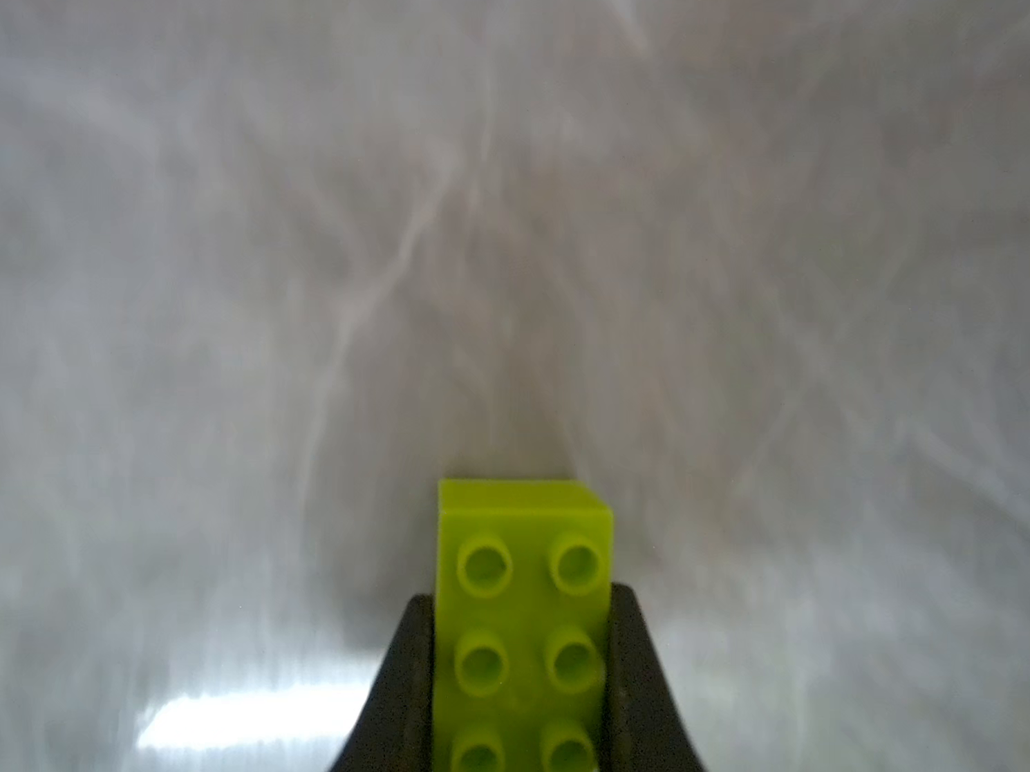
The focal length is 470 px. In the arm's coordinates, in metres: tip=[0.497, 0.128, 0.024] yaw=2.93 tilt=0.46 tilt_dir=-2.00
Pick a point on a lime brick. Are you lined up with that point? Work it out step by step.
Lime brick: pixel (524, 578)
Where the gripper would land: (486, 624)
Error right in the image ≈ 0.005 m
Error up in the image ≈ 0.016 m
Image right, in the arm's axes = (cos(yaw), sin(yaw)) = (cos(2.93), sin(2.93)) = (-0.978, 0.210)
Image up, in the arm's axes = (-sin(yaw), cos(yaw)) = (-0.210, -0.978)
Move = error right × image right + error up × image up = 0.005 × (-0.978, 0.210) + 0.016 × (-0.210, -0.978) = (-0.008, -0.015) m
Goal = tip + move = (0.497, 0.128) + (-0.008, -0.015) = (0.489, 0.113) m
Distance to move = √((-0.008)² + (-0.015)²) = 0.017 m
Lined up (within 0.02 m)? 0.017 < 0.02, so yes
